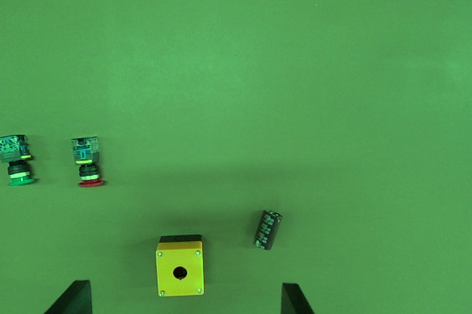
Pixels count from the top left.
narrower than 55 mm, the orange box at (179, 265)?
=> no
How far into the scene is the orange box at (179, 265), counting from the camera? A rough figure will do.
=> About 506 mm from the camera.
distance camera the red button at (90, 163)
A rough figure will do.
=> That's 503 mm.
